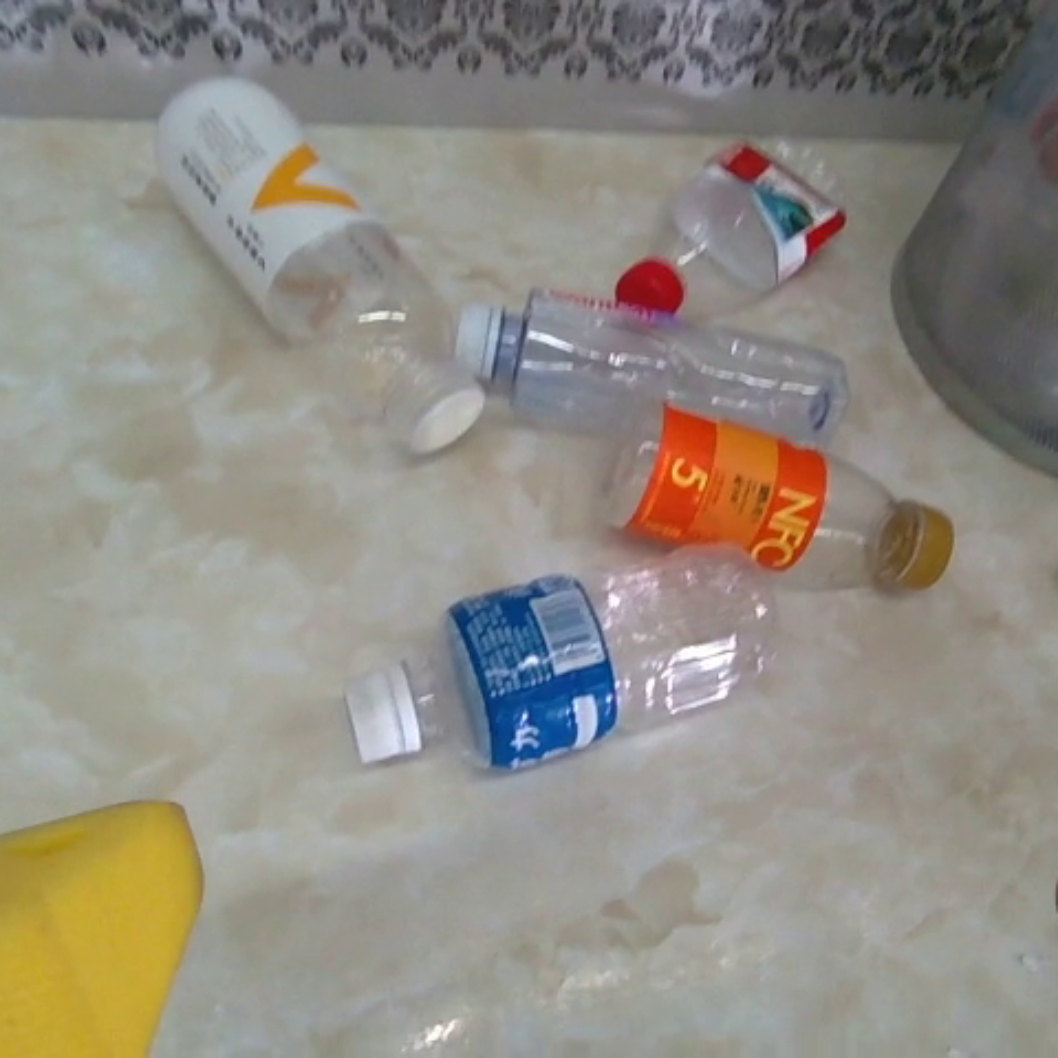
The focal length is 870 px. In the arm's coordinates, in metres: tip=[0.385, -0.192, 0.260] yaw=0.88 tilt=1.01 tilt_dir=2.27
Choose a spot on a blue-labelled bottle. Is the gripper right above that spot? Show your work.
Blue-labelled bottle: pixel (545, 666)
Going straight down, the gripper lands at: (430, 978)
Error right in the image ≈ 0.021 m
Error up in the image ≈ 0.092 m
Image right, in the arm's axes = (cos(yaw), sin(yaw)) = (cos(0.88), sin(0.88)) = (0.637, 0.771)
Image up, in the arm's axes = (-sin(yaw), cos(yaw)) = (-0.771, 0.637)
Move = error right × image right + error up × image up = 0.021 × (0.637, 0.771) + 0.092 × (-0.771, 0.637) = (-0.058, 0.075) m
Goal = tip + move = (0.385, -0.192) + (-0.058, 0.075) = (0.327, -0.117) m
Length of the move = √((-0.058)² + 0.075²) = 0.095 m
Lined up (within 0.02 m)? 0.095 ≥ 0.02, so no
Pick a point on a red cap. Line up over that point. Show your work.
Red cap: pixel (649, 285)
Going straight down, the gripper lands at: (430, 978)
Error right in the image ≈ 0.065 m
Error up in the image ≈ 0.299 m
Image right, in the arm's axes = (cos(yaw), sin(yaw)) = (cos(0.88), sin(0.88)) = (0.637, 0.771)
Image up, in the arm's axes = (-sin(yaw), cos(yaw)) = (-0.771, 0.637)
Move = error right × image right + error up × image up = 0.065 × (0.637, 0.771) + 0.299 × (-0.771, 0.637) = (-0.189, 0.241) m
Goal = tip + move = (0.385, -0.192) + (-0.189, 0.241) = (0.196, 0.049) m
Length of the move = √((-0.189)² + 0.241²) = 0.306 m
Lined up to begin with (within 0.02 m)? 0.306 ≥ 0.02, so no
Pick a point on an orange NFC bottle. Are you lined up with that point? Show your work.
Orange NFC bottle: pixel (693, 479)
Going straight down, the gripper lands at: (430, 978)
Error right in the image ≈ 0.078 m
Error up in the image ≈ 0.179 m
Image right, in the arm's axes = (cos(yaw), sin(yaw)) = (cos(0.88), sin(0.88)) = (0.637, 0.771)
Image up, in the arm's axes = (-sin(yaw), cos(yaw)) = (-0.771, 0.637)
Move = error right × image right + error up × image up = 0.078 × (0.637, 0.771) + 0.179 × (-0.771, 0.637) = (-0.088, 0.174) m
Goal = tip + move = (0.385, -0.192) + (-0.088, 0.174) = (0.297, -0.018) m
Length of the move = √((-0.088)² + 0.174²) = 0.195 m
Lined up (within 0.02 m)? 0.195 ≥ 0.02, so no
